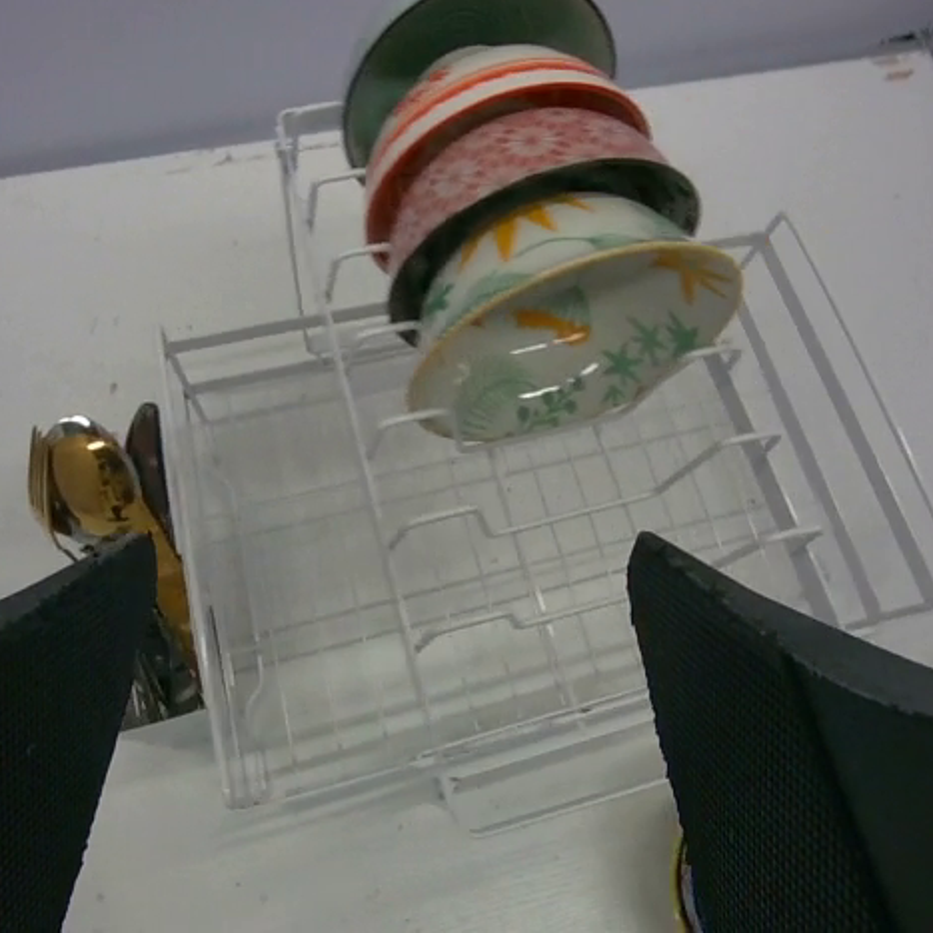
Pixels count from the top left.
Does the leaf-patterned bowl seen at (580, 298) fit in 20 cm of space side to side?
yes
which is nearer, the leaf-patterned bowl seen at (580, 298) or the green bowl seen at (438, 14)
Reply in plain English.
The green bowl, it seems.
